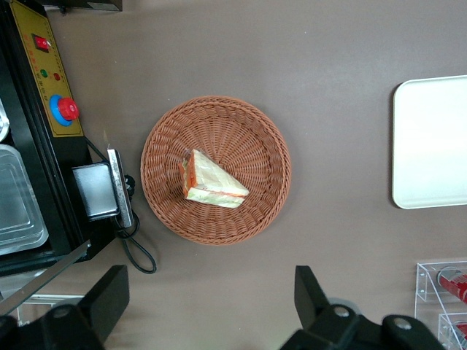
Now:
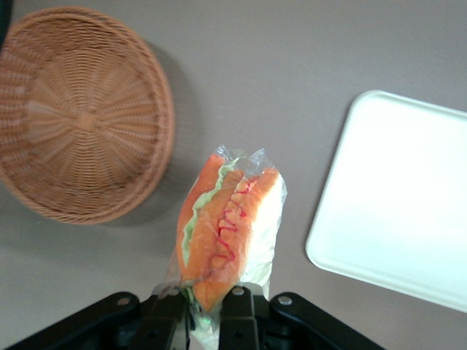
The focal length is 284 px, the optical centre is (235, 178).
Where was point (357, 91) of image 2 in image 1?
[393, 85]
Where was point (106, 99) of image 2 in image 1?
[225, 150]
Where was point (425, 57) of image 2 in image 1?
[430, 48]
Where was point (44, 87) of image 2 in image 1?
[177, 158]
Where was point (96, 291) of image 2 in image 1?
[253, 286]
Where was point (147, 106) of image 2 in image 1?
[256, 145]
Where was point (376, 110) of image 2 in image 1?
[410, 92]
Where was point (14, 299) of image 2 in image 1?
[194, 315]
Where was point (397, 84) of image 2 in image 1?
[417, 71]
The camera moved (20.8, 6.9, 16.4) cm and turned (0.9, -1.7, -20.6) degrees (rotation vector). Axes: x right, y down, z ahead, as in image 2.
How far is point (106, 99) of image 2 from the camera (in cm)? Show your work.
Match in image 1: (225, 150)
Lens distortion: small
Without the rotation = (225, 150) rotated by (-0.9, 1.7, 20.6) degrees = (243, 154)
Disparity in x = 243 - 106 = 137 px
Pixels from centre = 243 - 235 = 8 px
Depth = (focal length * move right - pixels from centre * move ahead) / disparity = (284 * 20.8 - 8 * 16.4) / 137 = (5907.2 - 131.2) / 137 = 5776 / 137 = 42.2 cm
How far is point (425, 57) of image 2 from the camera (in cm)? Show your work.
Match in image 1: (430, 48)
Lens distortion: small
Without the rotation = (430, 48) rotated by (-0.9, 1.7, 20.6) degrees = (475, 130)
Disparity in y = 130 - 57 = 73 px
Pixels from centre = 130 - 178 = -48 px
Depth = (focal length * move down - pixels from centre * move ahead) / disparity = (284 * 6.9 - (-48) * 16.4) / 73 = (1959.6 - (-787.2)) / 73 = 2746.8 / 73 = 37.6 cm
